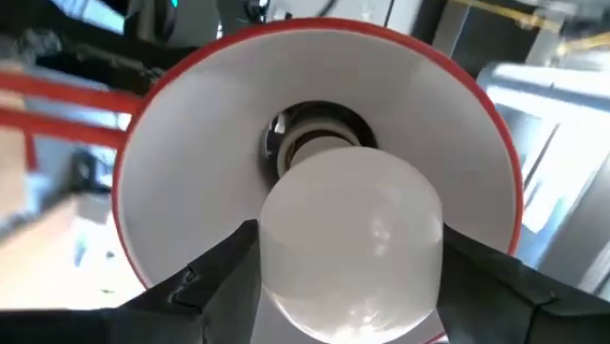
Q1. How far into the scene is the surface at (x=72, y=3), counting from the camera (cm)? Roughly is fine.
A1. About 50 cm.

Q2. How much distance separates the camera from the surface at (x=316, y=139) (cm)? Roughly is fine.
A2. 13 cm from the camera.

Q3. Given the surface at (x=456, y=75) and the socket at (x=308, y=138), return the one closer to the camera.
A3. The surface at (x=456, y=75), it seems.

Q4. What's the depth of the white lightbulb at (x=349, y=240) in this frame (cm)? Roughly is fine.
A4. Depth: 9 cm.

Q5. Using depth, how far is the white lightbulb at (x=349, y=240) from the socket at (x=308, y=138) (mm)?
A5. Looks like 56 mm.

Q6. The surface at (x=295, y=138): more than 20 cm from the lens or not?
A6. Nope.

